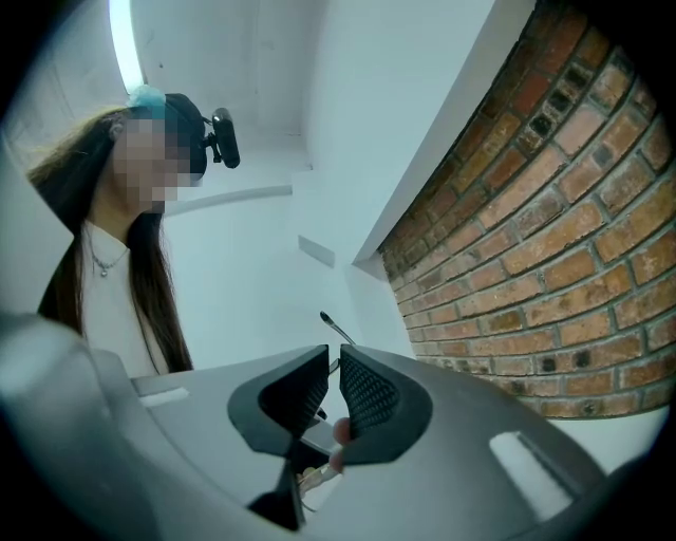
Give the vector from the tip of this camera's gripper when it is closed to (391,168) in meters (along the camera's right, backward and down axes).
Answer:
(0.144, -0.265, -0.313)

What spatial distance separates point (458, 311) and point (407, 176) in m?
0.406

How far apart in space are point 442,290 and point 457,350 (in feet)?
0.666

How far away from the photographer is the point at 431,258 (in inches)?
19.22

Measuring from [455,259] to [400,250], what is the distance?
10.28 inches

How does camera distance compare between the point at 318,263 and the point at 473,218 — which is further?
the point at 318,263

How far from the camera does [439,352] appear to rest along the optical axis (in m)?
0.479

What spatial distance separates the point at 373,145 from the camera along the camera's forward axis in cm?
41.0

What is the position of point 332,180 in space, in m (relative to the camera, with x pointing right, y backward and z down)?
(-0.041, -0.799, -0.469)

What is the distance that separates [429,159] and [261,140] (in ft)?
5.503

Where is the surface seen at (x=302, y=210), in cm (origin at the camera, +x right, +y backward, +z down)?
(-22.6, -92.9, -34.2)

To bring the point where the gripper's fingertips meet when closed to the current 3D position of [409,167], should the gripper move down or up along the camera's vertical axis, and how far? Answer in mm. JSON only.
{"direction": "up", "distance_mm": 289}

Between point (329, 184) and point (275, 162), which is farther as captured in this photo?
point (275, 162)

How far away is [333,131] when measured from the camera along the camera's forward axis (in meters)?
0.658

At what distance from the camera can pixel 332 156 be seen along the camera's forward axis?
74.0 cm

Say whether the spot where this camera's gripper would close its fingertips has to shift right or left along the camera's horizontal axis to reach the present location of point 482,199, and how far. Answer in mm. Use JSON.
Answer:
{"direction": "right", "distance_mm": 350}

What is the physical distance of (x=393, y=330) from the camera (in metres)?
0.675

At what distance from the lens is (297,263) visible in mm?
826

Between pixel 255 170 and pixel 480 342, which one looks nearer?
pixel 480 342

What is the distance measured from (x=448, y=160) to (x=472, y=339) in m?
0.514

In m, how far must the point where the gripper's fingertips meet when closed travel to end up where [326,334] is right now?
0.656

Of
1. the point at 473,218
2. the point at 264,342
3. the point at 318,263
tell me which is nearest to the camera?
the point at 473,218

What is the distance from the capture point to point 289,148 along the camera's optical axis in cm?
123.9

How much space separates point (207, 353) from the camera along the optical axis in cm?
55.9

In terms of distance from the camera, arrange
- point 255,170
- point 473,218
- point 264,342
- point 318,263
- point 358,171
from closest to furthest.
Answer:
point 473,218 → point 358,171 → point 264,342 → point 318,263 → point 255,170

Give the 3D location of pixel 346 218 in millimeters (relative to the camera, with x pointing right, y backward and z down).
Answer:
(33, -705, -221)

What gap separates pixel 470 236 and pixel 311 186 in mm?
979
